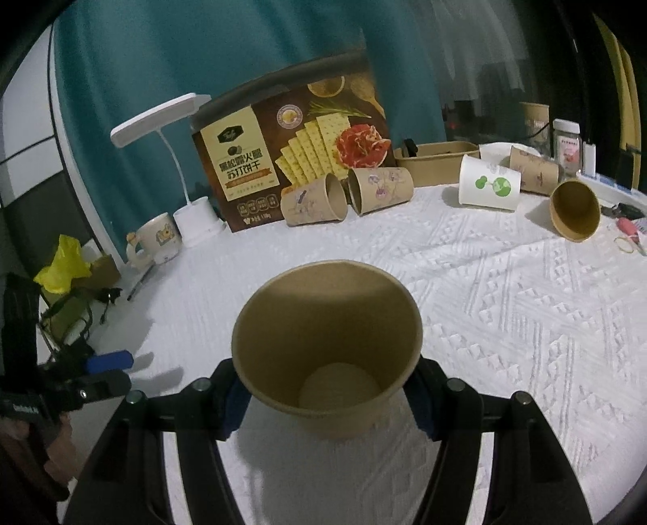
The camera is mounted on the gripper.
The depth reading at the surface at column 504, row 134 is 76.8 centimetres.
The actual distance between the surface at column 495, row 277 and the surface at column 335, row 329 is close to 15.9 centimetres.
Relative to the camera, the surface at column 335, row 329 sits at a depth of 13.5 centimetres.
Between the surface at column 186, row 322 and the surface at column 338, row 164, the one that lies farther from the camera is the surface at column 338, row 164.
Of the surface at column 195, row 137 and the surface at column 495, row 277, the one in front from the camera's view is the surface at column 495, row 277.
